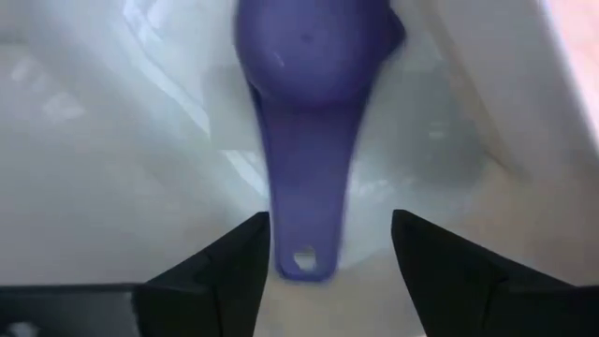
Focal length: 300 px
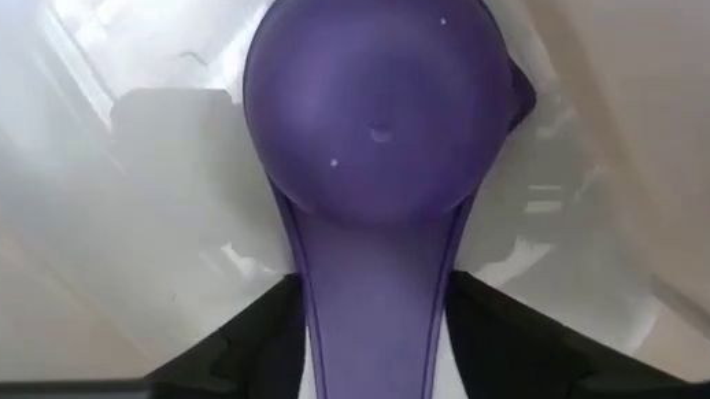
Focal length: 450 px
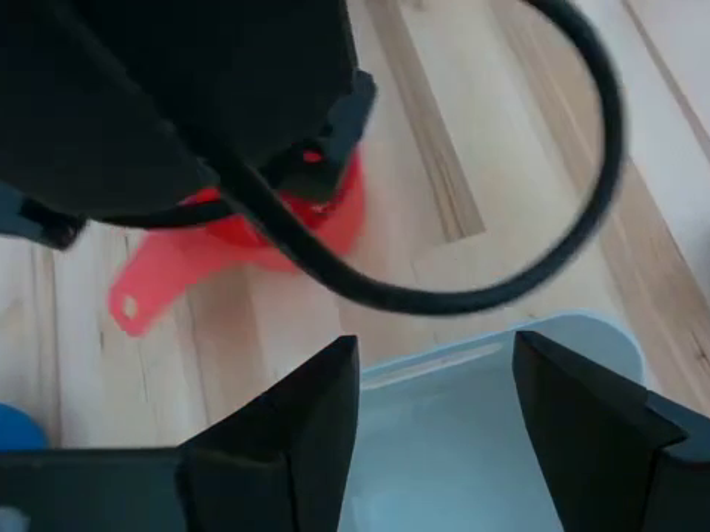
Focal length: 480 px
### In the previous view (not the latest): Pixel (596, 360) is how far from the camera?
2.5 inches.

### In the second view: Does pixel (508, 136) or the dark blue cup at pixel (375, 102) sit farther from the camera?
My answer is pixel (508, 136).

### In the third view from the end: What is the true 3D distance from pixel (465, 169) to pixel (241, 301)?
roughly 4.1 inches

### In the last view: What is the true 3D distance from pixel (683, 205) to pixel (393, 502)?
About 8.3 inches, straight-line.

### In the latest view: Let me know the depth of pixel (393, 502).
Close to 8.6 inches.

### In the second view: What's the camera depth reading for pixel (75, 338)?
It's 4.2 inches away.

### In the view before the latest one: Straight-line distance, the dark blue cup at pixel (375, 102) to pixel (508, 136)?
Approximately 1.5 inches.

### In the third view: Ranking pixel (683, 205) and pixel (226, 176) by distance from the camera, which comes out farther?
The farther one is pixel (683, 205).

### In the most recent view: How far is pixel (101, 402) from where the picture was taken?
I'd say 10.2 inches.

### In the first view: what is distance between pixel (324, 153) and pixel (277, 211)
That's roughly 1.4 inches.

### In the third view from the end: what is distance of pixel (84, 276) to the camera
The camera is 6.7 inches from pixel (84, 276).

